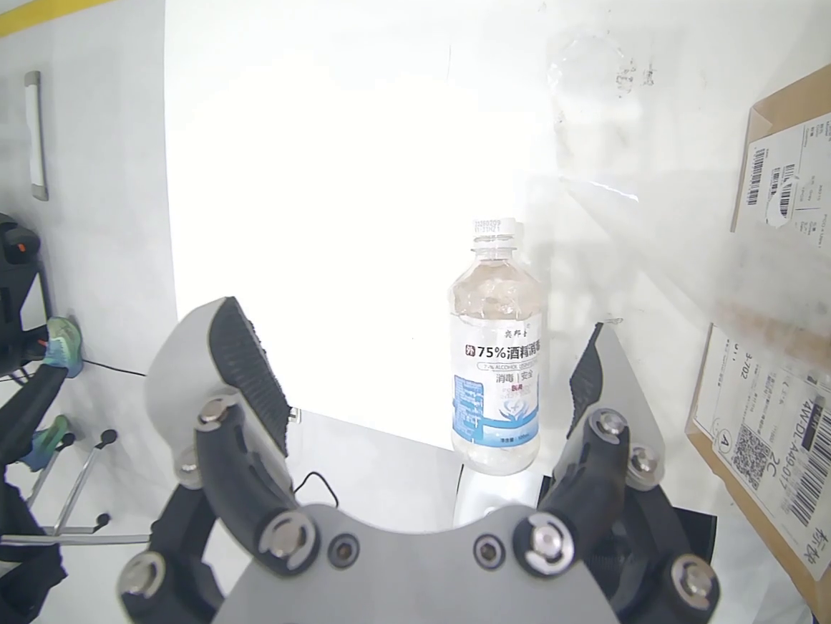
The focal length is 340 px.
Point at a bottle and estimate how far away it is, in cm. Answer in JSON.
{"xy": [497, 302], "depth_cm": 21.9}
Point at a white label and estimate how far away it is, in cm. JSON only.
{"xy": [494, 354], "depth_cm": 22.1}
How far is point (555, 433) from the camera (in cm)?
28.7
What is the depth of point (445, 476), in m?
1.05
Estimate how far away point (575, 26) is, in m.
0.22
